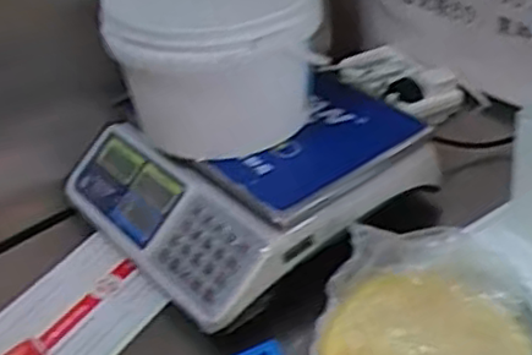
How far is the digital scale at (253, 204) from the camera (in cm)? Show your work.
Edges: (156, 284), (409, 114)
Actual span: about 36.0 cm
Apparent span = sqrt((409 - 156)^2 + (284 - 114)^2) = 305 px
Focal length: about 770 px
Distance from the camera = focal length * actual span / apparent span = 770 * 36.0 / 305 = 90.9 cm
